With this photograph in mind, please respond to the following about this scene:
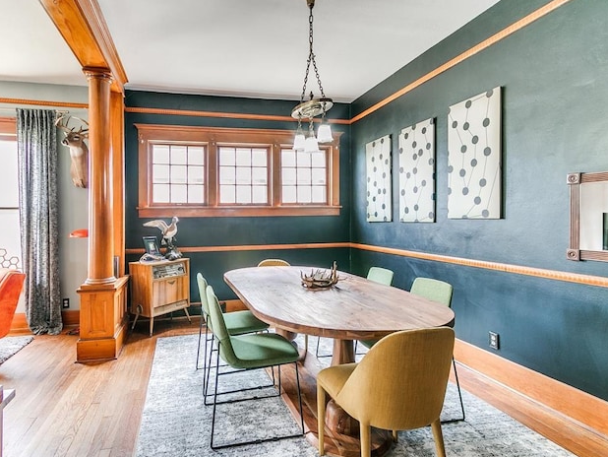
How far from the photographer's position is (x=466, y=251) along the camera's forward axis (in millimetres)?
3299

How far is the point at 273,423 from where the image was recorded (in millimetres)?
2417

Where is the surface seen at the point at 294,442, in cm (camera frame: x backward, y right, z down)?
(-219, -5, 121)

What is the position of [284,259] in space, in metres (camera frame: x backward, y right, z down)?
(-5.29, -0.26, 0.43)

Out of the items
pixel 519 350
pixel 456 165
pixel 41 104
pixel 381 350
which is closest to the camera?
pixel 381 350

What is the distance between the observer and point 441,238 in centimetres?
362

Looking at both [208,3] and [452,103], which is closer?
[208,3]

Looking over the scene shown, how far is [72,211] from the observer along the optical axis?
4.65m

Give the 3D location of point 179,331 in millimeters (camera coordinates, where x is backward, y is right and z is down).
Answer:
(-4472, -1441, 1192)

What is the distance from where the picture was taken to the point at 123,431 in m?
2.34

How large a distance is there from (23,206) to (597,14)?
543 centimetres

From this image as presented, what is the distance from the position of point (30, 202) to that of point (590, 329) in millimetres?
5359

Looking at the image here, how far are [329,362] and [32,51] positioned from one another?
13.3ft

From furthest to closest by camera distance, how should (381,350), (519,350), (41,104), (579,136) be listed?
(41,104) > (519,350) > (579,136) > (381,350)

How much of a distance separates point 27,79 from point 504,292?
5.38 meters

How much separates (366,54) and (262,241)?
8.67 ft

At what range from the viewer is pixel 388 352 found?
5.00 ft

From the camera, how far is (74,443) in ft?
7.27

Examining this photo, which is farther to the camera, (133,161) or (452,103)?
(133,161)

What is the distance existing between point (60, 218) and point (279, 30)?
133 inches

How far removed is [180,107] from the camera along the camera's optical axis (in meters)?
4.95

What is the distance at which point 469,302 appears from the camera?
10.7 ft

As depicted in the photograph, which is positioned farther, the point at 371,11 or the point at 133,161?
the point at 133,161
